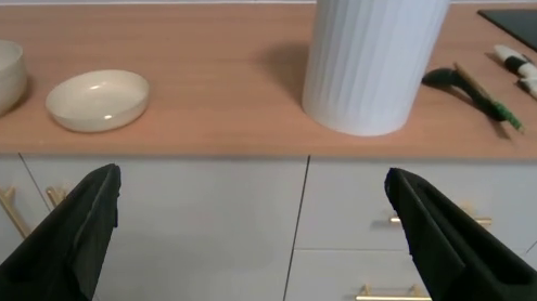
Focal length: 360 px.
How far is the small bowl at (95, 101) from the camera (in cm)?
44.3
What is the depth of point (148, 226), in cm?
52.5
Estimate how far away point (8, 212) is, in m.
0.492
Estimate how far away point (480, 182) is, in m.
0.436
